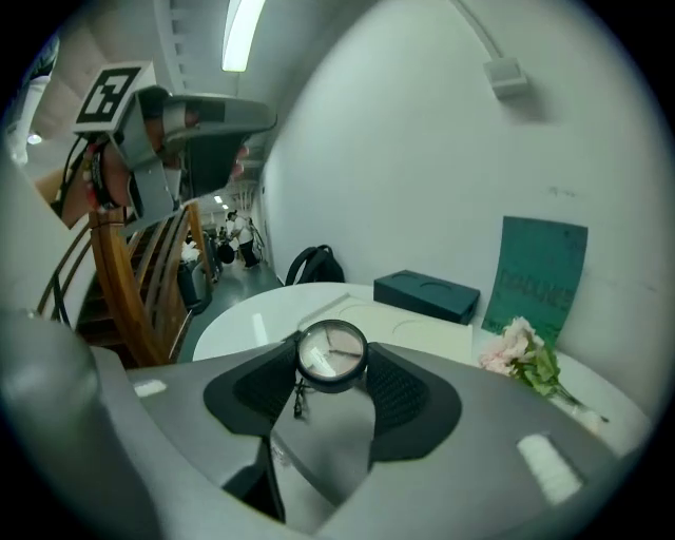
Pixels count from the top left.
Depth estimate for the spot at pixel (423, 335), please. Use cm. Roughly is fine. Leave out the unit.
20
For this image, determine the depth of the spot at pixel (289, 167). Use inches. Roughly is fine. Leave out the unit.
52
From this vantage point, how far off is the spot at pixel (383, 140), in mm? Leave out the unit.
458
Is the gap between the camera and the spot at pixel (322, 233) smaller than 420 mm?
no
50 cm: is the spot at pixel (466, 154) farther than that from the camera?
no
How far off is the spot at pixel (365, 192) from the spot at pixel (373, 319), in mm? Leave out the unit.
511
